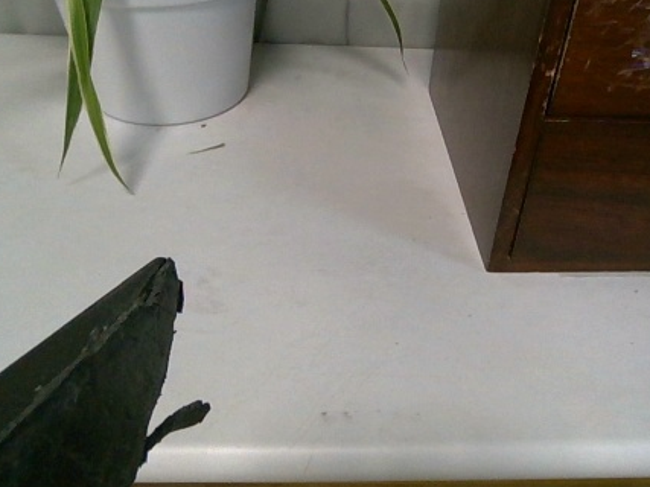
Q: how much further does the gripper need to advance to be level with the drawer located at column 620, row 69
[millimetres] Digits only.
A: 211
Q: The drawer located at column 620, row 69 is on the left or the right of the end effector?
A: right
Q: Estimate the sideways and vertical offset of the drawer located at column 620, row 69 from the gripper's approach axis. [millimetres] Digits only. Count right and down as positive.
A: (118, 40)
